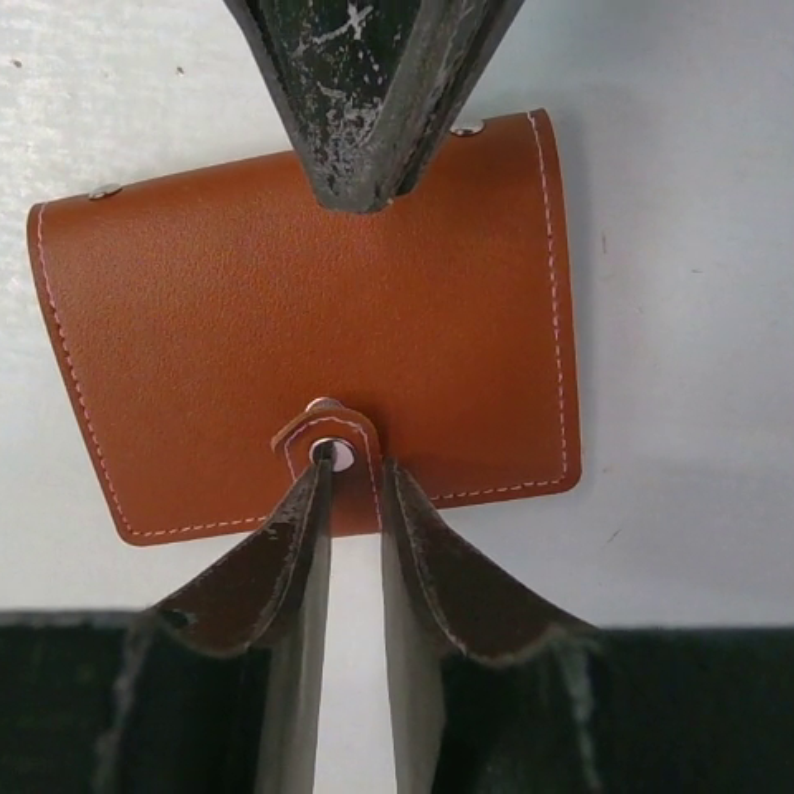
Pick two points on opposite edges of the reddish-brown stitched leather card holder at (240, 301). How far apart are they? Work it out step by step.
Actual size ≈ 10.4 cm
Edge pixels: (64, 381), (570, 298)
Apparent size = sqrt((570 - 64)^2 + (381 - 298)^2) = 513 px
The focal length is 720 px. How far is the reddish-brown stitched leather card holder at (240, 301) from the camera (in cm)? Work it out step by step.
Distance from the camera = focal length * actual size / apparent size = 720 * 10.4 / 513 = 14.6 cm
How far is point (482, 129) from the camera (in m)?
0.14
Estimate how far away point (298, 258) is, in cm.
13.9
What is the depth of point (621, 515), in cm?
17.8
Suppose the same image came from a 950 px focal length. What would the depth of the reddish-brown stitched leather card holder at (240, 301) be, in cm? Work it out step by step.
Distance from the camera = focal length * actual size / apparent size = 950 * 10.4 / 513 = 19.3 cm
